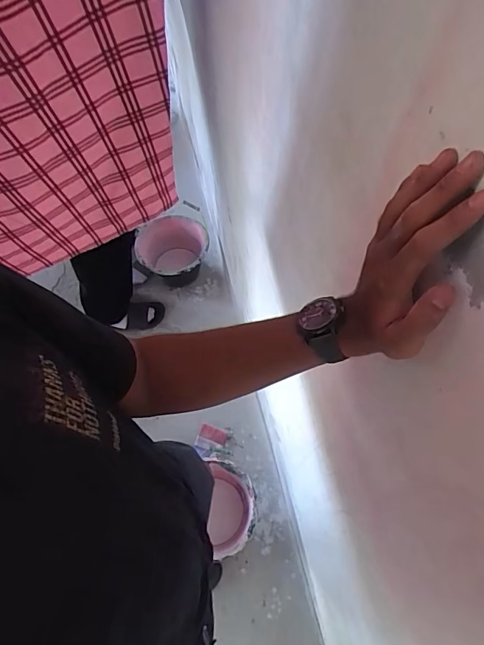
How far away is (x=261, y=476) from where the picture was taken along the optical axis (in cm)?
149.8

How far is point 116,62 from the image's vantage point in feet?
1.70

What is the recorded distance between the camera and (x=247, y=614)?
4.380 feet

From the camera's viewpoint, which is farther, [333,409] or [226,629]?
[226,629]

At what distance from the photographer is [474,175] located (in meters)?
0.26

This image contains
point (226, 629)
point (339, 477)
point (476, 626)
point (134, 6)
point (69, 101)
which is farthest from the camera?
point (226, 629)

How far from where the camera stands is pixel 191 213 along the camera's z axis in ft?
5.55

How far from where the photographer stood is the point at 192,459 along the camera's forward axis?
828 millimetres

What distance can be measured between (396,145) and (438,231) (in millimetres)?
121

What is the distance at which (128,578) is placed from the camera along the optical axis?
1.031 ft

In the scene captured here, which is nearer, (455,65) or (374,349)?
(455,65)

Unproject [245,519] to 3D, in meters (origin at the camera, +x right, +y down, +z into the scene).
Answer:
(0.011, 0.587, 1.275)

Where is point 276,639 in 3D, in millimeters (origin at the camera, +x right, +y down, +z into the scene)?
(104, 955, 1291)

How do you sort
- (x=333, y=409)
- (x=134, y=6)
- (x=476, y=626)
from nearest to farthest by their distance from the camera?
(x=476, y=626) → (x=134, y=6) → (x=333, y=409)

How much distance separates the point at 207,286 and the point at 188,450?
41.83 inches

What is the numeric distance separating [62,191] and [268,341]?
1.443 ft

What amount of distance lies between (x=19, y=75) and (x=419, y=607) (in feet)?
2.50

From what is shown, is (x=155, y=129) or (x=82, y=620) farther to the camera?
(x=155, y=129)

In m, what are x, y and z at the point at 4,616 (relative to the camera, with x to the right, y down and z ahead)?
(-0.133, 0.165, 0.240)

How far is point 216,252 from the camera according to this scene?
1897mm

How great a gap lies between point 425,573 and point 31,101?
0.69m

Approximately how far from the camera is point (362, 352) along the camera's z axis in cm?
39.6

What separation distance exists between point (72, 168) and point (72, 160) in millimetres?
16
